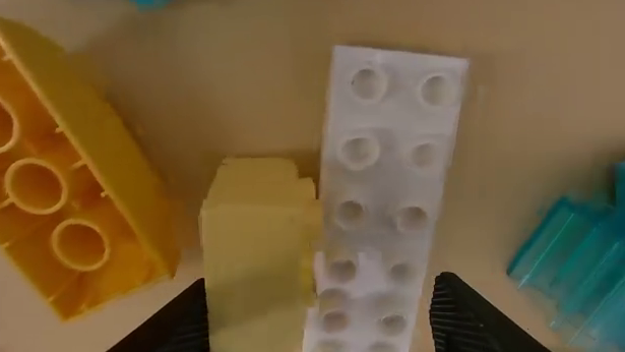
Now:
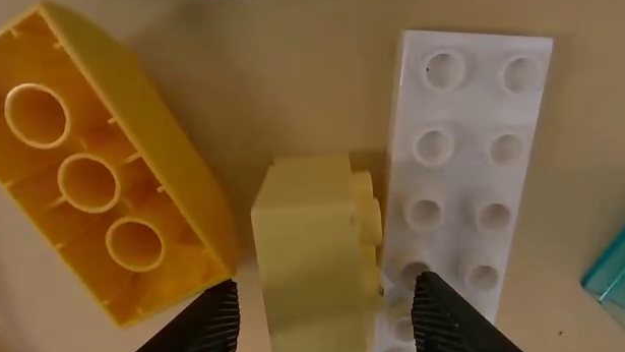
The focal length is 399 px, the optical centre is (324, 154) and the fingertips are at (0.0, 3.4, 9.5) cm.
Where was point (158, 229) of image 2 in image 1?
[102, 230]
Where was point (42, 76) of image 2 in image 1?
out of view
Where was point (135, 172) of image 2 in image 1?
[83, 176]
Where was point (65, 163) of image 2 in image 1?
[12, 167]
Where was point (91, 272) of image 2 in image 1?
[36, 269]
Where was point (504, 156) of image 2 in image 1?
[424, 161]
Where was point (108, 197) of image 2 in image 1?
[54, 200]
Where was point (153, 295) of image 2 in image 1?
[97, 292]
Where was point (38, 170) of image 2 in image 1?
out of view
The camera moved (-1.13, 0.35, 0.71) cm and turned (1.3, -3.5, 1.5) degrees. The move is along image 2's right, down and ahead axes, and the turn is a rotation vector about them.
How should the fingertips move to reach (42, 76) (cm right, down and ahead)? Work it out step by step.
In image 1: out of view, so can't triangulate
Estimated depth ≈ 7.8 cm
Right of the camera = (x - centre x) × depth / focal length = (42 - 324) × 7.8 / 399 = -5.5 cm
Down from the camera = (y - centre y) × depth / focal length = (76 - 154) × 7.8 / 399 = -1.5 cm
From the fingertips = (right, down, depth) - fingertips = (-5.5, -1.5, 7.8) - (0.0, 3.4, 9.5) = (-5.5, -4.9, -1.7) cm
If I closed now, would that point be between the fingertips? no
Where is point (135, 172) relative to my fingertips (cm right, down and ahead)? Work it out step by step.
In image 1: (83, 176)
Lens distortion: too large to triangulate
Estimated depth ≈ 8.5 cm
Right of the camera = (x - centre x) × depth / focal length = (135 - 324) × 8.5 / 399 = -4.0 cm
Down from the camera = (y - centre y) × depth / focal length = (172 - 154) × 8.5 / 399 = 0.4 cm
From the fingertips = (right, down, depth) - fingertips = (-4.0, 0.4, 8.5) - (0.0, 3.4, 9.5) = (-4.0, -3.0, -1.0) cm
If I closed now, would that point be between the fingertips? no
